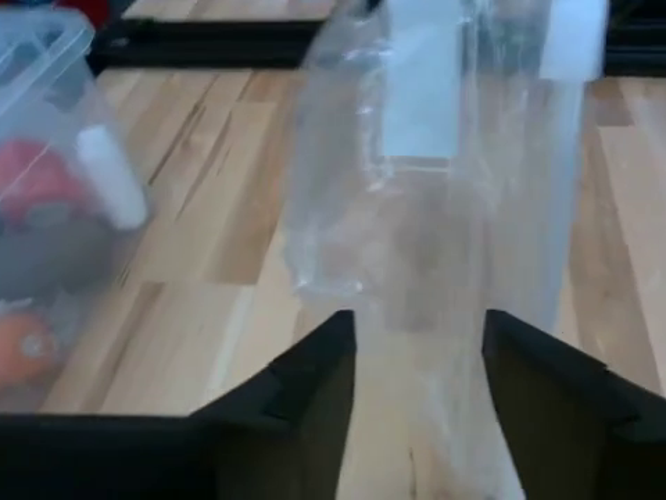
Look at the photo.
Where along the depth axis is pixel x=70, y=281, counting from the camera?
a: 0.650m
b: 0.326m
b: 0.326m

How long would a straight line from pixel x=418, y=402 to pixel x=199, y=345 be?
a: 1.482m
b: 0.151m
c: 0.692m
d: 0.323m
b: 0.151m

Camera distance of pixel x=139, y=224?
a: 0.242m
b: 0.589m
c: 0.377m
c: 0.377m

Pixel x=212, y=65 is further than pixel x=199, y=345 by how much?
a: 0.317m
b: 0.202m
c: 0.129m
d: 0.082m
b: 0.202m

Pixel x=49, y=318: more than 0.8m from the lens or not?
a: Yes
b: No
b: No

